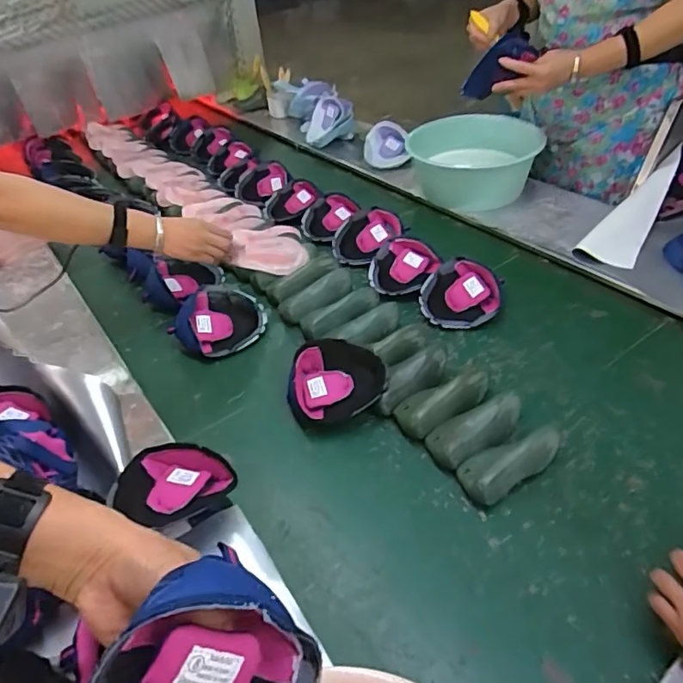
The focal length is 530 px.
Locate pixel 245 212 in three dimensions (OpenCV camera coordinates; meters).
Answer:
(-0.235, -0.317, 1.304)

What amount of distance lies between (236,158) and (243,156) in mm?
46

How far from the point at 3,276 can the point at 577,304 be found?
124.8cm

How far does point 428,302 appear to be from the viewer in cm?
101.0

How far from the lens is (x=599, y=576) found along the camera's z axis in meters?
0.606

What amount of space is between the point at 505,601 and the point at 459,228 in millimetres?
865

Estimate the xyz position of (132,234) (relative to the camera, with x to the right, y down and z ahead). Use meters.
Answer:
(-0.368, -0.189, 0.941)

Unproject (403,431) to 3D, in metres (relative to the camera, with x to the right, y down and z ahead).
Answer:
(0.091, 0.134, 0.792)

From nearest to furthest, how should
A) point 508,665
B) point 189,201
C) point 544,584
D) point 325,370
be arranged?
point 508,665 → point 544,584 → point 325,370 → point 189,201

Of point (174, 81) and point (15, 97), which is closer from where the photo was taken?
point (15, 97)

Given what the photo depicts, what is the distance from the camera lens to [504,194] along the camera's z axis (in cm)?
122.3

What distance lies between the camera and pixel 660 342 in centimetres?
90.1

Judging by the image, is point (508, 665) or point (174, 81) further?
point (174, 81)

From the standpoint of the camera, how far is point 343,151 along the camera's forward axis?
5.635 ft

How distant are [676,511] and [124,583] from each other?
649 mm

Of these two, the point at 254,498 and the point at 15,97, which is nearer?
the point at 254,498

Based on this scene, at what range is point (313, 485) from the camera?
2.416 feet

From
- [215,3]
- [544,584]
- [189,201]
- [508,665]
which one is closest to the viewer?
[508,665]

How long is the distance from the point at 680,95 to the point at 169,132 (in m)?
1.566

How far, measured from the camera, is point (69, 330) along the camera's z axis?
104.4 centimetres

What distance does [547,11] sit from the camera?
113.6 centimetres

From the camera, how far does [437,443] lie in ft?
2.461

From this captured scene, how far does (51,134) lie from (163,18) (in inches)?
22.79
